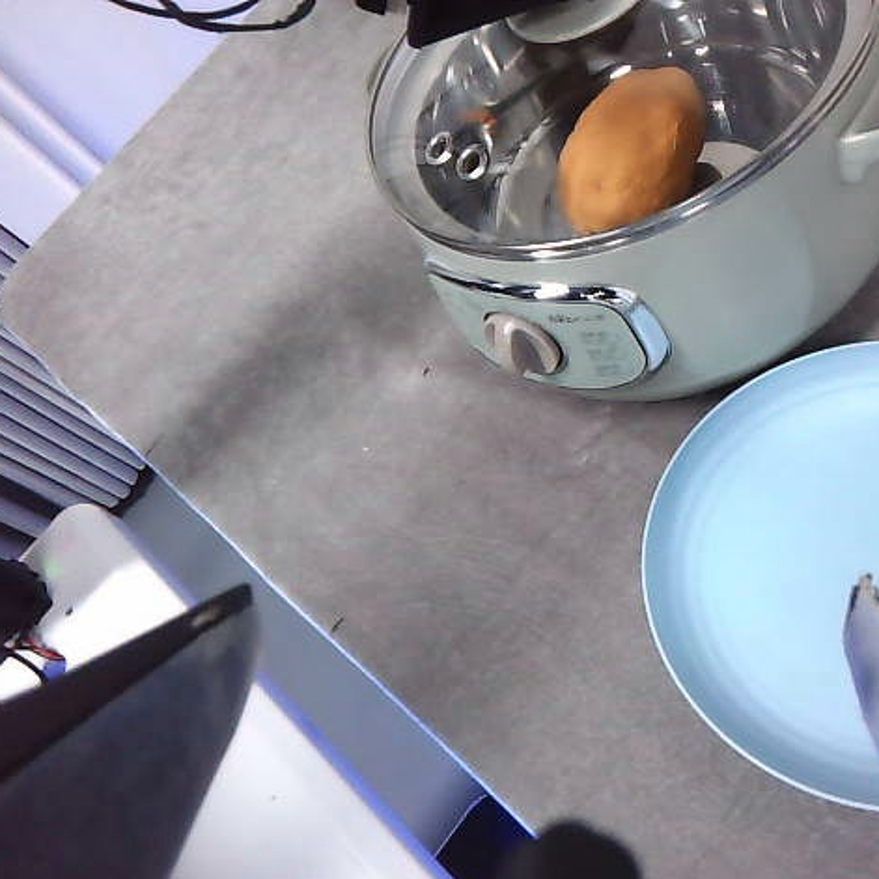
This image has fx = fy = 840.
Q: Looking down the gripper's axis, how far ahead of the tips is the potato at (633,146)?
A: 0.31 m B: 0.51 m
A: A
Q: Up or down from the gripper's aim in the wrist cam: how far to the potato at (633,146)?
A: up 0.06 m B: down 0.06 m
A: A
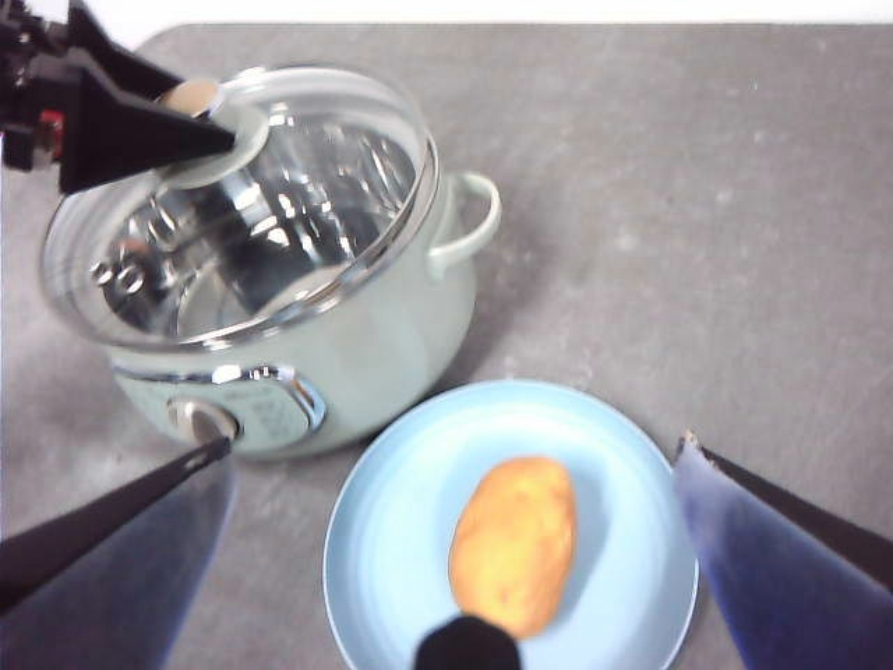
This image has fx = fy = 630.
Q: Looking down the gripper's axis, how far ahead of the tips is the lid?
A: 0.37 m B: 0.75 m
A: A
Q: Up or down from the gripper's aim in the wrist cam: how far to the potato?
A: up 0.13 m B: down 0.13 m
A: B
